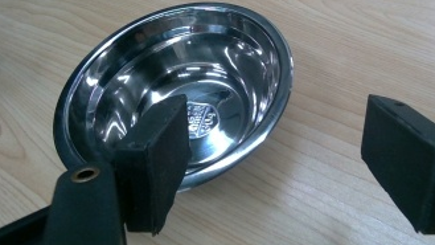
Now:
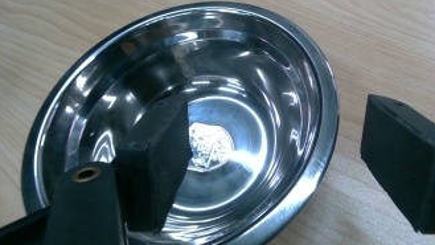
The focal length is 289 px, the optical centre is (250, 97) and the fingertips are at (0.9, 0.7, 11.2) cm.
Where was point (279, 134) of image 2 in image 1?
[254, 109]
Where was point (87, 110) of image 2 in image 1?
[100, 90]
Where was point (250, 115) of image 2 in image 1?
[233, 95]
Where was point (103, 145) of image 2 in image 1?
[113, 123]
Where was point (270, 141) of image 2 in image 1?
[246, 114]
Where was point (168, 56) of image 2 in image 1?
[166, 47]
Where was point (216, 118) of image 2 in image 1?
[205, 97]
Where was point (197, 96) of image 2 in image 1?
[190, 80]
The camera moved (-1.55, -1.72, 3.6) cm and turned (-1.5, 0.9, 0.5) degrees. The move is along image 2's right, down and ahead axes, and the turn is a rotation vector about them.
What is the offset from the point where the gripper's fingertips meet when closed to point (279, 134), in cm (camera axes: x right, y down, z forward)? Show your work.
In image 1: (254, 109)
Lens distortion: small
Corrected for the turn = (254, 109) rotated by (1.5, -0.9, -0.5) degrees = (250, 101)
Parallax in y = 101 - 134 = -33 px
Pixels from centre = 101 - 97 = 4 px
Depth = (focal length · move down - pixels from centre · move ahead) / parallax = (289 · (-1.72) - 4 · 3.6) / (-33) = (-497.08 - 14.4) / (-33) = -511.48 / (-33) = 15.5 cm
Right of the camera = (x - centre x) · depth / focal length = (279 - 250) · 15.5 / 289 = 1.6 cm
Down from the camera = (y - centre y) · depth / focal length = (134 - 97) · 15.5 / 289 = 2.0 cm
From the fingertips = (right, down, depth) - fingertips = (1.6, 2.0, 15.5) - (0.9, 0.7, 11.2) = (0.7, 1.3, 4.3) cm
Would closing now pinch that exact spot? no
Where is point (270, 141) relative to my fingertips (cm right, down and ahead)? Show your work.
In image 1: (246, 114)
Lens distortion: small
Corrected for the turn = (246, 114) rotated by (1.5, -0.9, -0.5) degrees = (242, 106)
Parallax in y = 106 - 141 = -35 px
Pixels from centre = 106 - 97 = 9 px
Depth = (focal length · move down - pixels from centre · move ahead) / parallax = (289 · (-1.72) - 9 · 3.6) / (-35) = (-497.08 - 32.4) / (-35) = -529.48 / (-35) = 15.1 cm
Right of the camera = (x - centre x) · depth / focal length = (270 - 250) · 15.1 / 289 = 1.0 cm
Down from the camera = (y - centre y) · depth / focal length = (141 - 97) · 15.1 / 289 = 2.3 cm
From the fingertips = (right, down, depth) - fingertips = (1.0, 2.3, 15.1) - (0.9, 0.7, 11.2) = (0.1, 1.6, 3.9) cm
Would closing now pinch that exact spot? no
